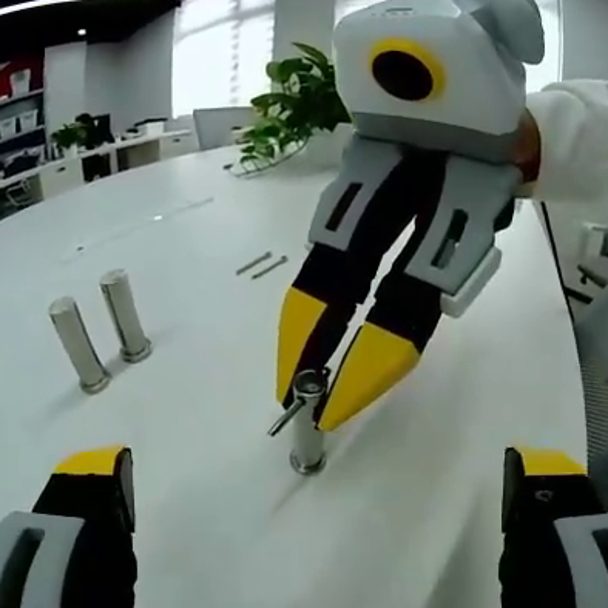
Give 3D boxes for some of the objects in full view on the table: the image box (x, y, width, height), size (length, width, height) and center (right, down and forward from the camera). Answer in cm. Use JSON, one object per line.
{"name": "silver metal cylinder", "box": [290, 370, 37, 105], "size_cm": [1.6, 1.2, 6.3], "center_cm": [0.3, 5.7, 14.0]}

